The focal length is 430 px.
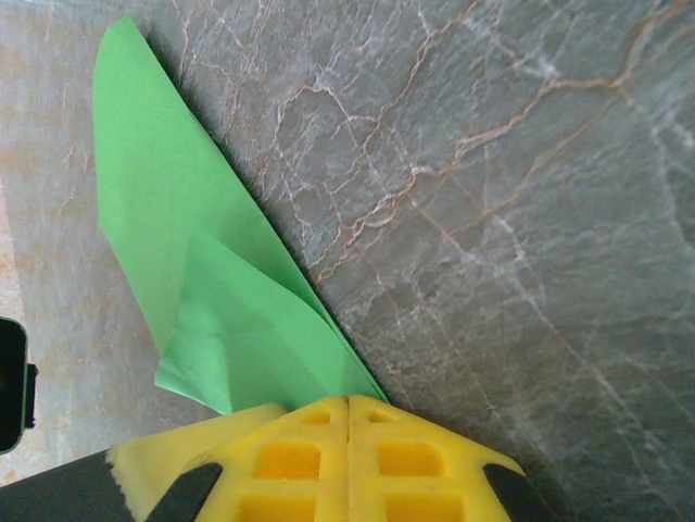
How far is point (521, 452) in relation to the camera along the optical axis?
6.8 centimetres

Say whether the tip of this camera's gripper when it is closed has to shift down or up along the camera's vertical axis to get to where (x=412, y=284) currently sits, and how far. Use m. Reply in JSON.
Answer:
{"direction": "up", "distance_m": 0.030}

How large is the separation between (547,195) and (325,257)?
51 mm

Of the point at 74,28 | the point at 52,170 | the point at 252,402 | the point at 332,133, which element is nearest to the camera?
the point at 332,133

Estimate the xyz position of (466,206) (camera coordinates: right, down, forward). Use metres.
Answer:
(0.019, -0.009, 0.071)

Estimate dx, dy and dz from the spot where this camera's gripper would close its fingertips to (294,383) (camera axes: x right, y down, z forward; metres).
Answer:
(-0.015, -0.004, 0.013)

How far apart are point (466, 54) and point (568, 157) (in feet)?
0.078

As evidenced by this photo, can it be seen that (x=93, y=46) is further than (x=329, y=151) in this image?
Yes

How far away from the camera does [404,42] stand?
76mm

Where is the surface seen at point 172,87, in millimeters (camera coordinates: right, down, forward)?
(-59, -55, 137)

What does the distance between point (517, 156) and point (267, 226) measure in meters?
0.066

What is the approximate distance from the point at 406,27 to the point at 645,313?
5.9cm

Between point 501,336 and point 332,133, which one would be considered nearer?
point 501,336

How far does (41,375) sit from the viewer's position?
1.560ft

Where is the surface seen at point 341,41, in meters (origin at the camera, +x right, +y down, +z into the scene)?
(-0.002, -0.044, 0.087)

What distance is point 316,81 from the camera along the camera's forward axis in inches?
3.66

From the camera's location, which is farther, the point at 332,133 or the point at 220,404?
the point at 220,404

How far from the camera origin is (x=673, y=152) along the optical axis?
50mm

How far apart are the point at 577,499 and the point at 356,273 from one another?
54mm

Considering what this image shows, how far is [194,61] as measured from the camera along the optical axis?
0.433 feet

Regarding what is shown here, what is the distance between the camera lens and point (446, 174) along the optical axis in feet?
0.238

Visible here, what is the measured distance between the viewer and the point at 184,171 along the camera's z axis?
13.8 centimetres

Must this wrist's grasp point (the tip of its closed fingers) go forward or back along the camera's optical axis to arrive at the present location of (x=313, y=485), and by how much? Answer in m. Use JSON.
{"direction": "back", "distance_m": 0.033}

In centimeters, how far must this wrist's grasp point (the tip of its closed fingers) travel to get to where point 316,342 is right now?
1.9

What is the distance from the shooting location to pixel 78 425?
34.4cm

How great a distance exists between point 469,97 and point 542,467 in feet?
0.196

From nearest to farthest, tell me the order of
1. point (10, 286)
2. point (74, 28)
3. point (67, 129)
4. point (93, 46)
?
point (93, 46), point (74, 28), point (67, 129), point (10, 286)
